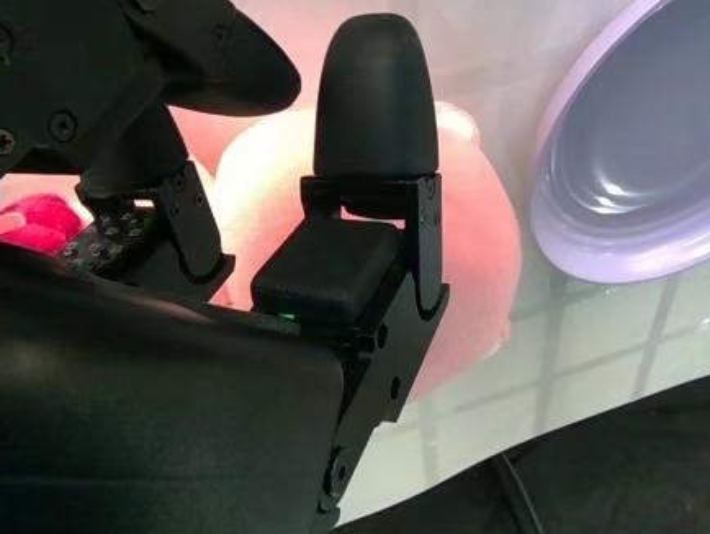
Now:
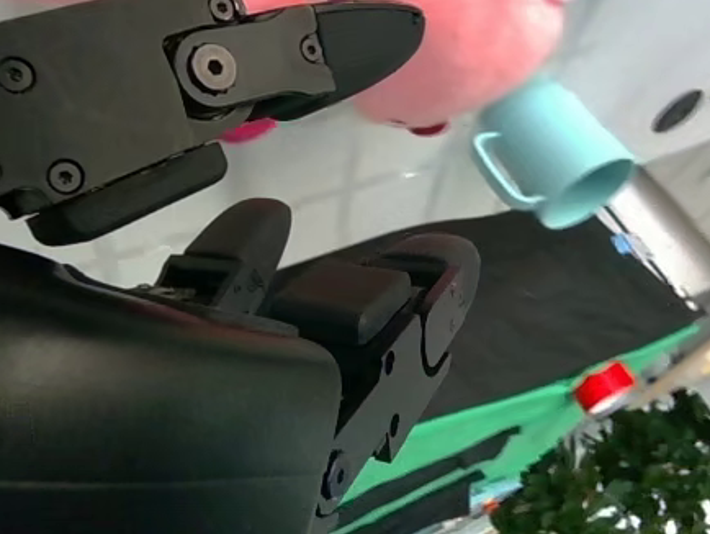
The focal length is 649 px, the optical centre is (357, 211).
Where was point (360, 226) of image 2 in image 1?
[656, 380]
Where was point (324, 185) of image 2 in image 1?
[630, 342]
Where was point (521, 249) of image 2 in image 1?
out of view
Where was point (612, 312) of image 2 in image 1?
out of view
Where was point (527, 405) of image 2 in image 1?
out of view
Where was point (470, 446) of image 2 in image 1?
out of view
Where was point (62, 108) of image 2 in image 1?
on the gripper
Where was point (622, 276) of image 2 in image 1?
out of view
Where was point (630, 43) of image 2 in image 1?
out of view
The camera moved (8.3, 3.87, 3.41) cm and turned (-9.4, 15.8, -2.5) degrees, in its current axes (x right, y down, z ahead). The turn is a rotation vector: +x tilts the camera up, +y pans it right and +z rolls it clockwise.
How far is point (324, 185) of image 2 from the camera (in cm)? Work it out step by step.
Match in image 1: (630, 342)
Lens distortion: small
With the camera's turn undone = (630, 342) rotated by (9.4, -15.8, 2.5) degrees = (430, 235)
Parallax in x = 430 - 324 = 106 px
Pixels from centre = 430 - 357 = 73 px
Depth = (focal length * move right - pixels from centre * move ahead) / parallax = (649 * 8.3 - 73 * 3.41) / 106 = (5386.7 - 248.93) / 106 = 5137.77 / 106 = 48.5 cm
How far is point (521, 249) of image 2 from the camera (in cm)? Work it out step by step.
Match in image 1: out of view, so can't triangulate
Estimated depth ≈ 99.5 cm
